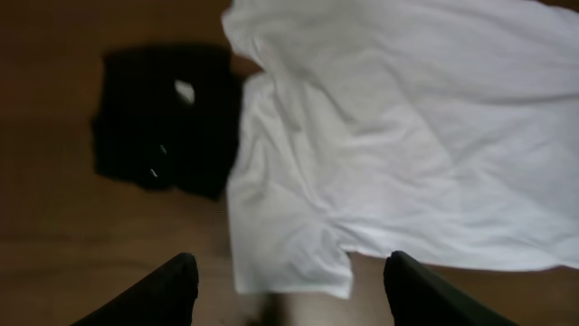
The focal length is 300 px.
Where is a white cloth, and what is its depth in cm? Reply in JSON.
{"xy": [409, 150], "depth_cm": 44.2}
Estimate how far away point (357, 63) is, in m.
0.45
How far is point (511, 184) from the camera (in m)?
0.43
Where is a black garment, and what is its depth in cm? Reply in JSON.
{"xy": [166, 146], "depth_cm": 40.1}
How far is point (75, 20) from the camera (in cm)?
45.6
